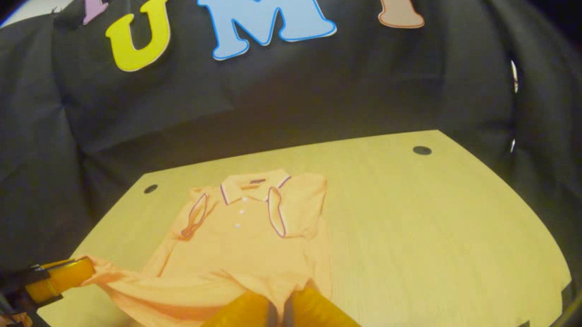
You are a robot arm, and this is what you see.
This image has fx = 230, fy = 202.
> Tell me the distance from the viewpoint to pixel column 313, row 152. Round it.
25 inches, roughly.
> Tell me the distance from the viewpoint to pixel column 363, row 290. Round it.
10 inches, roughly.
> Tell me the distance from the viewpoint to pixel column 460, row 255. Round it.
10 inches, roughly.
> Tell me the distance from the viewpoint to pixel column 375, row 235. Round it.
13 inches, roughly.
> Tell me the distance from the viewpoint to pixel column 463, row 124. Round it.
22 inches, roughly.
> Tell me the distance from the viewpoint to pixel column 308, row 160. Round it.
24 inches, roughly.
